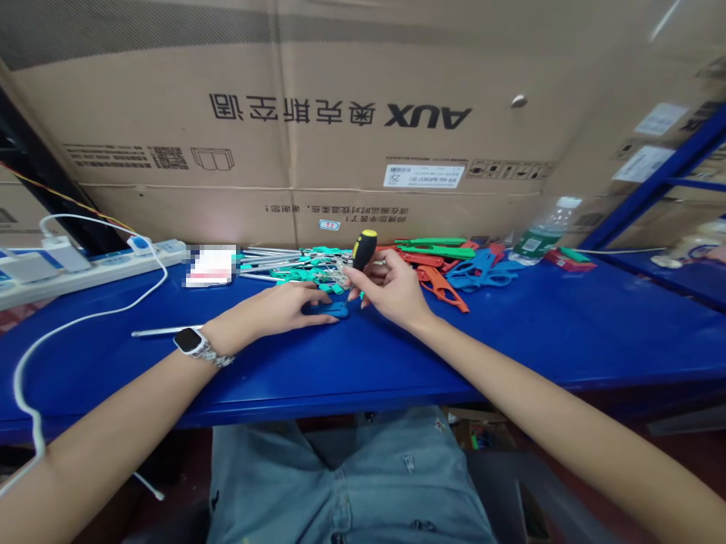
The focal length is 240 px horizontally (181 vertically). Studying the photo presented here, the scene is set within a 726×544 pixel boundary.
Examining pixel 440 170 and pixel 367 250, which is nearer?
pixel 367 250

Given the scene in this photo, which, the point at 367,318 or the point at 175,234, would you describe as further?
the point at 175,234

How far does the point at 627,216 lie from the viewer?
0.617 metres

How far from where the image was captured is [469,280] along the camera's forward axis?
1.506 feet

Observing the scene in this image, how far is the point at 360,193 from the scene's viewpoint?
0.463 meters

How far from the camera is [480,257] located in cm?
51.0

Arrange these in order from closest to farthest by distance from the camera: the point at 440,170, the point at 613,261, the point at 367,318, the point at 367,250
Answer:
1. the point at 367,250
2. the point at 367,318
3. the point at 440,170
4. the point at 613,261

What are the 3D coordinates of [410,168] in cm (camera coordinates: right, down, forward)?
(8.3, -24.4, 44.1)

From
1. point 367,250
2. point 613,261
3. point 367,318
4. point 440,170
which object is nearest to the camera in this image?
point 367,250

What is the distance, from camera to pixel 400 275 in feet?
0.956

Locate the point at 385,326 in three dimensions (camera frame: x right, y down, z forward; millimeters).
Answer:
(31, 103, 351)

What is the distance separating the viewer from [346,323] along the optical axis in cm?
34.5

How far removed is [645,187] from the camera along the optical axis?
1.890 ft

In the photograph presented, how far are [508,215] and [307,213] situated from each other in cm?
43.9

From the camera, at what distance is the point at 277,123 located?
0.355 meters

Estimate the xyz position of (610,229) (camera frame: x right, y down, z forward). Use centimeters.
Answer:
(59.4, -13.8, 64.3)

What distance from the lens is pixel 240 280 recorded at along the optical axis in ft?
1.346

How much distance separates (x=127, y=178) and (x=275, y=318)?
0.420m

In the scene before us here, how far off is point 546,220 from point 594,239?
10.39 inches

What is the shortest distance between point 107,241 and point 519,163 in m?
0.833

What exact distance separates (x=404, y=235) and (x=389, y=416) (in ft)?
1.555

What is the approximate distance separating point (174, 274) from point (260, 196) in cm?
23.9

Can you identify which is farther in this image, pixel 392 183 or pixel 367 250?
pixel 392 183
